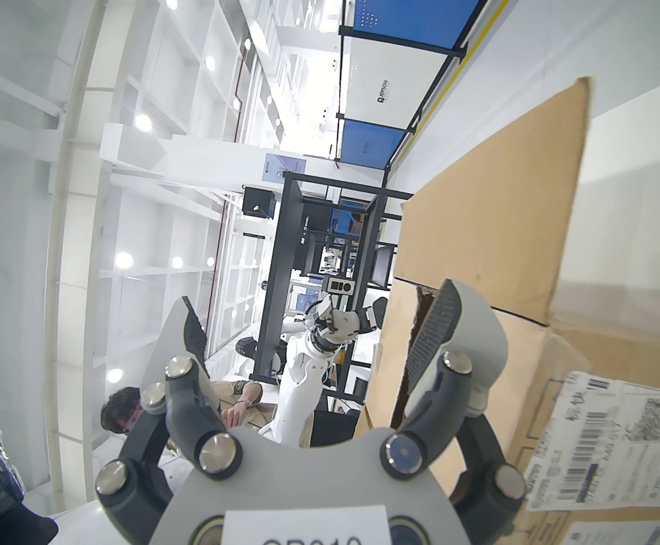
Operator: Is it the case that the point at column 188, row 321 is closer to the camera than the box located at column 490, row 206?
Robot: yes
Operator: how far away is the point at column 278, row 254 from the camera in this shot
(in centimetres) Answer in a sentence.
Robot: The z-distance from the camera to the point at column 278, row 254 is 90.1 cm.
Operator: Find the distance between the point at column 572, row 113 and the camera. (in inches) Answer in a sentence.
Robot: In camera coordinates, the point at column 572, row 113 has a depth of 4.1 in.
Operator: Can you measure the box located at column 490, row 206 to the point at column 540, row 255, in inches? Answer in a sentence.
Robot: Measured point to point, the box located at column 490, row 206 and the point at column 540, row 255 are 2.2 in apart.
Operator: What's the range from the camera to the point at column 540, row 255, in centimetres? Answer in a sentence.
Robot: The camera sees the point at column 540, row 255 at a depth of 11.9 cm.
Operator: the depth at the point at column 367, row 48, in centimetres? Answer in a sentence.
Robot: Looking through the camera, the point at column 367, row 48 is about 237.0 cm away.
